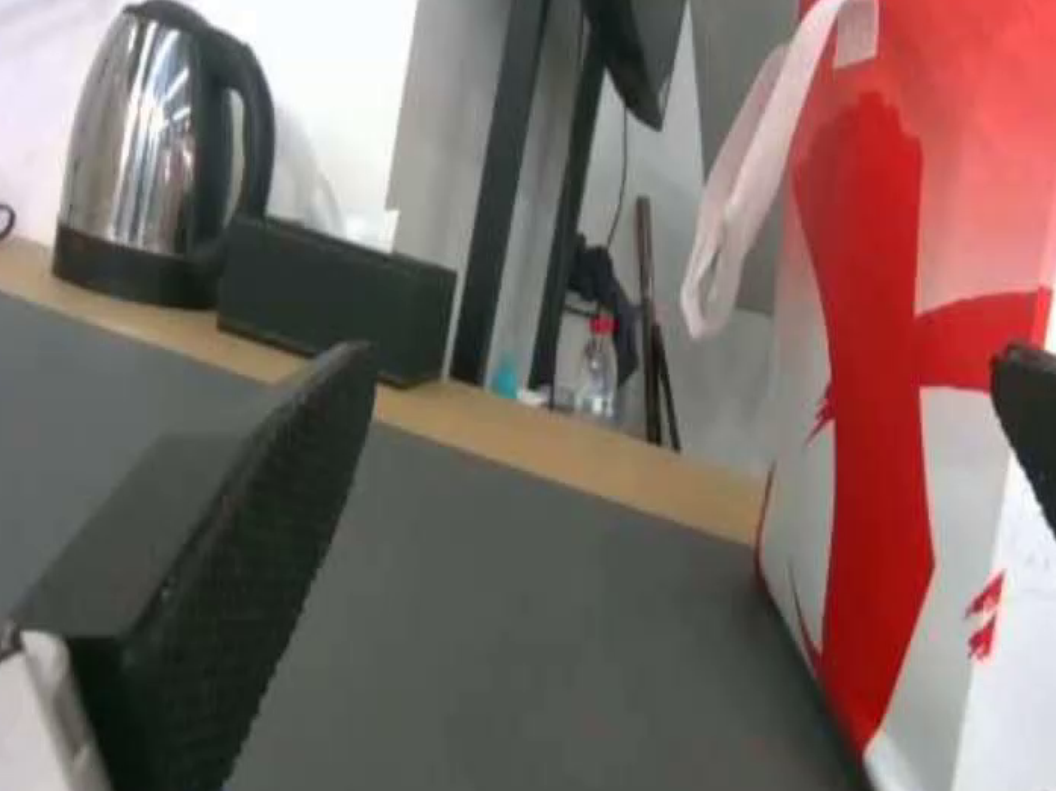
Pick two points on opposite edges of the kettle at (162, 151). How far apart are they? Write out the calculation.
Real size ≈ 20.2 cm
Edges: (72, 136), (271, 169)
Size in pixels = √((271 - 72)² + (169 - 136)²) = 202 px
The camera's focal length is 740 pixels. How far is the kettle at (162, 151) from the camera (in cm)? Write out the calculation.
Distance = focal length · real size / size in pixels = 740 · 20.2 / 202 = 74.0 cm
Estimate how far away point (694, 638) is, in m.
0.434
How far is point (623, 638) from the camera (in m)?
0.406
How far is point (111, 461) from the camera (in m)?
0.403
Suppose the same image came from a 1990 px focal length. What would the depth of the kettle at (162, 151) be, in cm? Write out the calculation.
Distance = focal length · real size / size in pixels = 1990 · 20.2 / 202 = 199.0 cm
